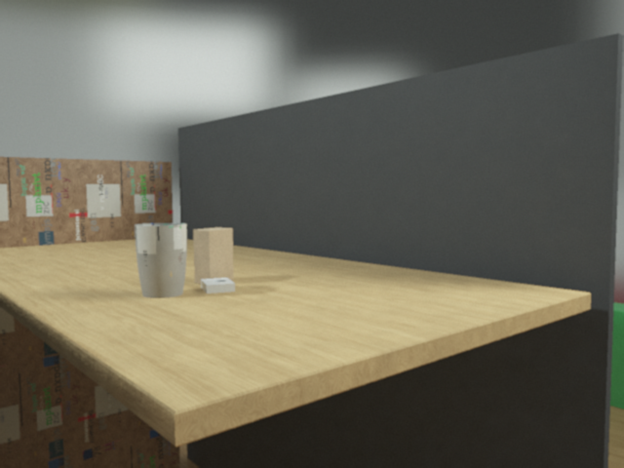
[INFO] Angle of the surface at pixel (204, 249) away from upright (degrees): 0°
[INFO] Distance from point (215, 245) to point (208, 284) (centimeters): 10.8cm
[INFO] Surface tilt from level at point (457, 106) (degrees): 90°
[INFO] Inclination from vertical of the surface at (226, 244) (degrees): 0°
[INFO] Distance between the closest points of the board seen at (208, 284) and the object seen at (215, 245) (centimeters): 1.5cm
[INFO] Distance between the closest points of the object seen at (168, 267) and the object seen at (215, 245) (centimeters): 6.7cm
